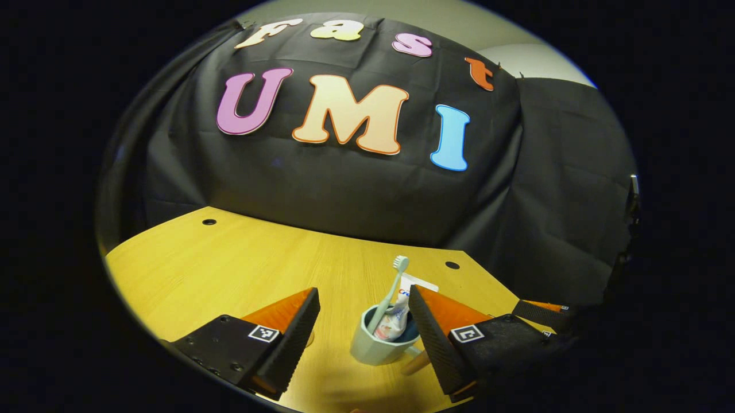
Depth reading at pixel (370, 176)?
0.570 metres
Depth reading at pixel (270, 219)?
0.581 metres
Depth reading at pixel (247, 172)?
0.518 metres
